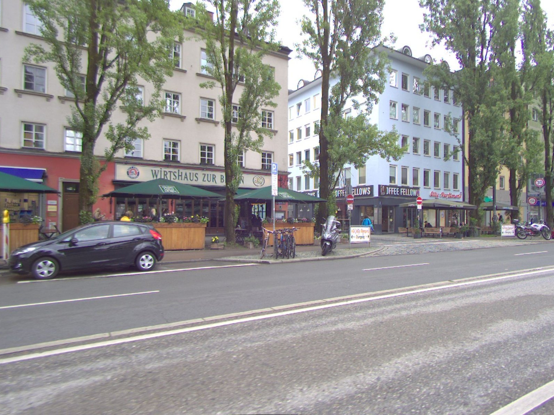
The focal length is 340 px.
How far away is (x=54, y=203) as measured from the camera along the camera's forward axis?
18201 mm

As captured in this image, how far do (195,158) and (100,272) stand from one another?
14.0 metres

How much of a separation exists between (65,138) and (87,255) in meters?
12.8

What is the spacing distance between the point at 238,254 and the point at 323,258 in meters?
3.20

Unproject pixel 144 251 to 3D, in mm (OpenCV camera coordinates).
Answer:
(-3910, 1246, 9943)

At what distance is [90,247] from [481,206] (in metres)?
35.6

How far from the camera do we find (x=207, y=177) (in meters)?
22.9

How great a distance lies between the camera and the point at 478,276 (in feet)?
25.6

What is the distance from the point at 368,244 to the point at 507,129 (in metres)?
24.1

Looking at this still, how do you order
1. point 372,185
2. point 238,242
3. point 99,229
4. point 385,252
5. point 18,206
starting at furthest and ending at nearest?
1. point 372,185
2. point 18,206
3. point 238,242
4. point 385,252
5. point 99,229

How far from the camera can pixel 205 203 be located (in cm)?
2640

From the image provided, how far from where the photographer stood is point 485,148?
1070 inches

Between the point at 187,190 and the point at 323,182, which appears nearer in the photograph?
the point at 187,190

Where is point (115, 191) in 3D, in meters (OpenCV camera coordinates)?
(-8.05, -0.75, 16.81)

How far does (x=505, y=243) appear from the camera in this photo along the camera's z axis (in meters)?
19.3

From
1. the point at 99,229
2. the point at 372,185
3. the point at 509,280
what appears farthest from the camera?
the point at 372,185

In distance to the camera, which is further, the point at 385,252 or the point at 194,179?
the point at 194,179

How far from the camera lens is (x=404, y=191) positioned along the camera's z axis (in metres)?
33.2

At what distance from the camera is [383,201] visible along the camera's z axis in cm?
3185

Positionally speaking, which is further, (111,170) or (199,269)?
(111,170)

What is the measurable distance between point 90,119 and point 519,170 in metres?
34.0

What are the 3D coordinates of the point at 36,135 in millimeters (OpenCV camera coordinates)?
(-15502, -4470, 21645)

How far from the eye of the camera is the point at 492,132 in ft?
87.6
